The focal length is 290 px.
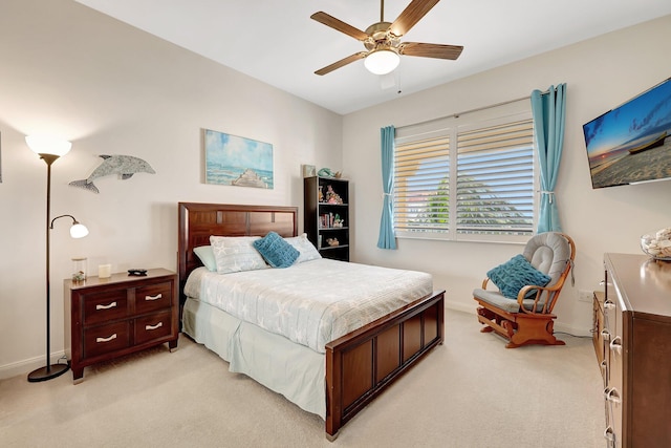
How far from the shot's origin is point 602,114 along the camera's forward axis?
2781mm

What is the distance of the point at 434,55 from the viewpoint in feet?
8.11

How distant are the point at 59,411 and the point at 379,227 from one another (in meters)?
4.08

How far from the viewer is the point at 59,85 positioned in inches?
102

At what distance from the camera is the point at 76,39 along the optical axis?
265 centimetres

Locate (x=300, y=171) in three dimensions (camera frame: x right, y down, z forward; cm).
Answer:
(-57, -85, 473)

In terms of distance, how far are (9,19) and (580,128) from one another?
17.5 feet

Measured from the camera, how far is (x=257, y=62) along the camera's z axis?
364 cm

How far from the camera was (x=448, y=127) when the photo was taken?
412 cm

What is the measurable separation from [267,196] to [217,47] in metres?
1.89

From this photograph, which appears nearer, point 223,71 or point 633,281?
point 633,281

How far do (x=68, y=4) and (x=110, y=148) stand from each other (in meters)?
1.25

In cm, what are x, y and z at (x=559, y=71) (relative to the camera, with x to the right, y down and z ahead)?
(250, -170, 327)

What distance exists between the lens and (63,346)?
8.70ft

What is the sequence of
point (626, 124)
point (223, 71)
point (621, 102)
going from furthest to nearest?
point (223, 71) → point (621, 102) → point (626, 124)

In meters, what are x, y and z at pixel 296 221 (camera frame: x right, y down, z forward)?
(-0.61, -0.03, 4.54)

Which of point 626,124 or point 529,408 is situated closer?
point 529,408

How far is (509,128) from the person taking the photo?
364cm

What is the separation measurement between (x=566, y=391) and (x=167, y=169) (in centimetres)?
417

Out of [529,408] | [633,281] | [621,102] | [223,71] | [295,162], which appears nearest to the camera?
[633,281]

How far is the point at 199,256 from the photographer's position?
3.24 meters

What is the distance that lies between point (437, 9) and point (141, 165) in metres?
3.26

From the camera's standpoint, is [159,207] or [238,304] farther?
[159,207]
